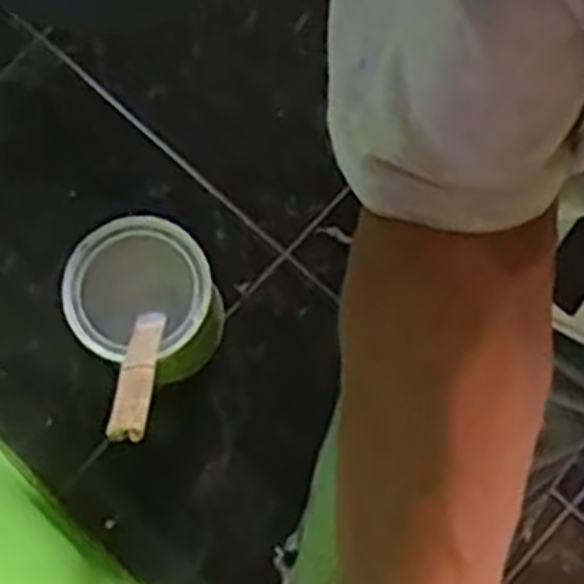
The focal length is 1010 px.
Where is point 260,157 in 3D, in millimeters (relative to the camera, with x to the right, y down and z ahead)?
(-27, -117, 872)

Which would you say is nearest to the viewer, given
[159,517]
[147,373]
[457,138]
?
[457,138]

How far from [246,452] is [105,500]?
0.116 m

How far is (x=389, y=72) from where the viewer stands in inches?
13.39

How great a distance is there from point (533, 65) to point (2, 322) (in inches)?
24.03

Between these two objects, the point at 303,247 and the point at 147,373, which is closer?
the point at 147,373

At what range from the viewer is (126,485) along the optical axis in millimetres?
799

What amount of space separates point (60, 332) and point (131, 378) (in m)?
0.219

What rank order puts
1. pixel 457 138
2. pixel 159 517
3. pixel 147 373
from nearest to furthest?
1. pixel 457 138
2. pixel 147 373
3. pixel 159 517

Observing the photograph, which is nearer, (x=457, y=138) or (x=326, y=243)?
(x=457, y=138)

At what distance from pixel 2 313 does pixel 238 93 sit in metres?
0.274

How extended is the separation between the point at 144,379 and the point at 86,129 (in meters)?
0.270

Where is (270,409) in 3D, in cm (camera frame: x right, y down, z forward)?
(-1.7, 9.4, 81.0)

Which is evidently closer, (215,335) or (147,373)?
(147,373)

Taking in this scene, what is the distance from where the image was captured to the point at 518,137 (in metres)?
0.319

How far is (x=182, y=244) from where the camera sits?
28.86 inches

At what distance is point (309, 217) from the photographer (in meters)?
0.842

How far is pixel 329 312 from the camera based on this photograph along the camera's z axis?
0.834m

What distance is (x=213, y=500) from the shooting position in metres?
0.793

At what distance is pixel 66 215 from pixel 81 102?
9.5 centimetres

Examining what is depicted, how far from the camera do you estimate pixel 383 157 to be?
0.338m

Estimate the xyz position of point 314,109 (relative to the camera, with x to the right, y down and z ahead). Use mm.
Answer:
(20, -158, 870)

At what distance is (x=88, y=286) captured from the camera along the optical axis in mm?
732
